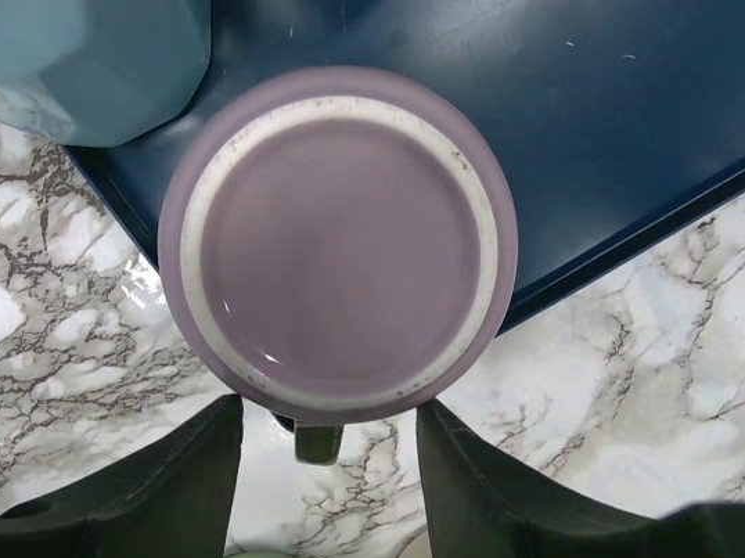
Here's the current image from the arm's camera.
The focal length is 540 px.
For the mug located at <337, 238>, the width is 77 mm.
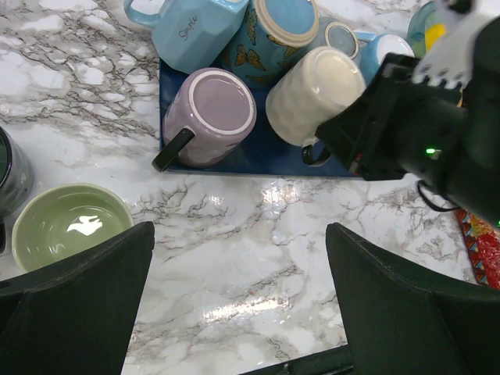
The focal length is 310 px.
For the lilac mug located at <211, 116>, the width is 80 mm.
